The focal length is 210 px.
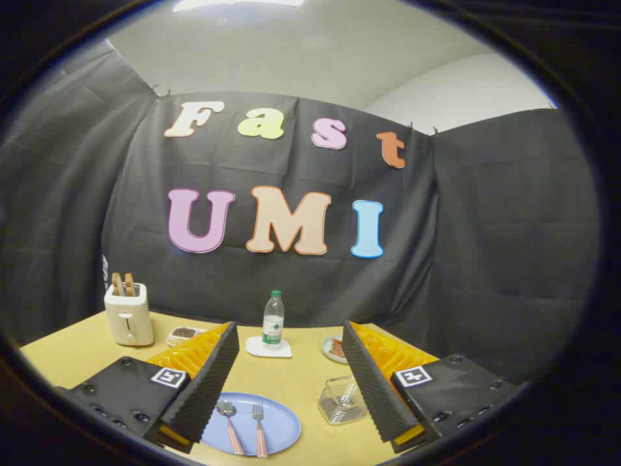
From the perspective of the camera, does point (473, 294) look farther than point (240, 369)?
Yes

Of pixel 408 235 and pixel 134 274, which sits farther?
pixel 408 235

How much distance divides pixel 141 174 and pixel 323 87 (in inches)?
92.69

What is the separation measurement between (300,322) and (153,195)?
0.952 m

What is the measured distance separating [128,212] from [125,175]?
244 mm

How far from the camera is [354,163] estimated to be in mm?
1019

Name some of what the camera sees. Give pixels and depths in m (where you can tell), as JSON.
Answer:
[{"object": "white coaster", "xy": [267, 348], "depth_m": 0.544}, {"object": "small plate", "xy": [334, 349], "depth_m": 0.572}, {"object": "toaster", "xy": [129, 318], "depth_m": 0.346}, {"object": "water bottle", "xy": [273, 320]}, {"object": "spoon", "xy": [228, 412]}, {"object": "blue plate", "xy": [281, 424]}]

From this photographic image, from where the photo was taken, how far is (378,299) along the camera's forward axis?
939mm

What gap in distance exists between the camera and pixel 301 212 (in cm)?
92.1

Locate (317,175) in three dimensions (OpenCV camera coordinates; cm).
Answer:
(3.8, -31.3, 96.5)

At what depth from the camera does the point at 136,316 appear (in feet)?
1.197

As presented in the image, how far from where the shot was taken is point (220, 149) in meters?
0.869

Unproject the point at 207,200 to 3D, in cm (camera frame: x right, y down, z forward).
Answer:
(-44.4, -16.7, 83.3)

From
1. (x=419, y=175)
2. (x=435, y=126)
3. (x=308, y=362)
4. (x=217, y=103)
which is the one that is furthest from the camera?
(x=435, y=126)

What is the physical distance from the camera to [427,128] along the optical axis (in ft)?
4.349

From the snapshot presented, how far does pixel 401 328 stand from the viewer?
3.184 ft

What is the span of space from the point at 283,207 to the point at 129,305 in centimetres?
72.5

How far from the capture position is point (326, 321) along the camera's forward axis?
88.0 cm
